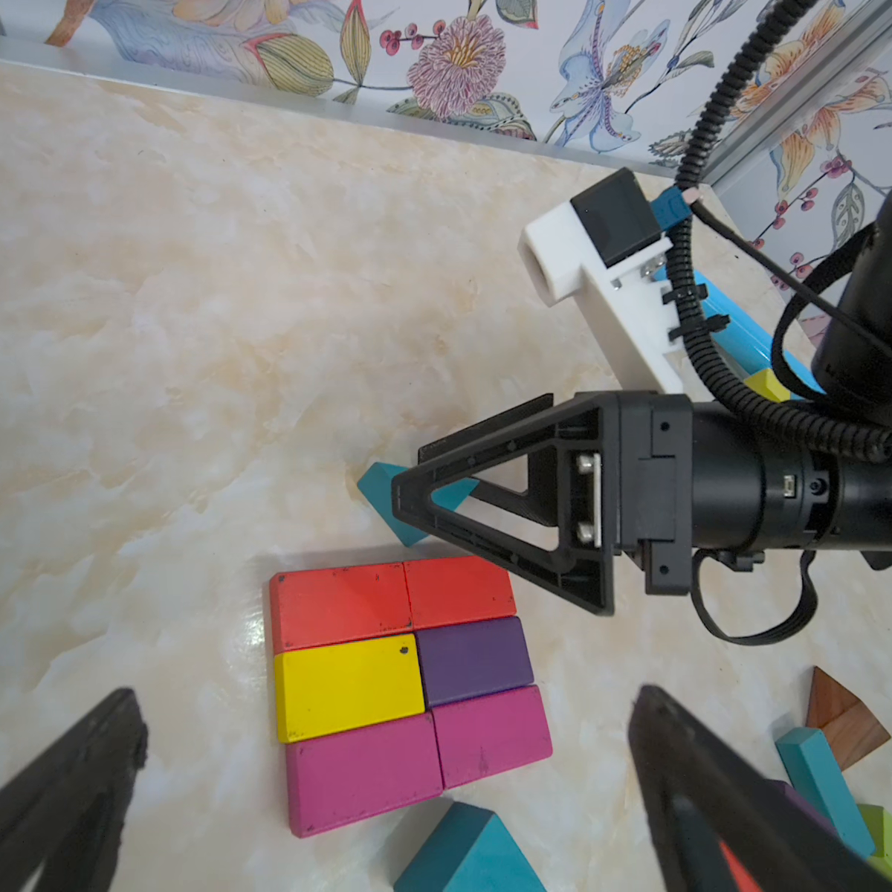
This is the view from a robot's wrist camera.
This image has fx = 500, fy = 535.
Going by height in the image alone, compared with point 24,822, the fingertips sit higher.
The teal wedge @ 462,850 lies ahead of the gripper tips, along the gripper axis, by 38 mm.
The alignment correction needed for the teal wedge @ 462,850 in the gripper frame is 27 mm to the right and 125 mm down.
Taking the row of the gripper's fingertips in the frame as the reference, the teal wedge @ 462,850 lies below it.
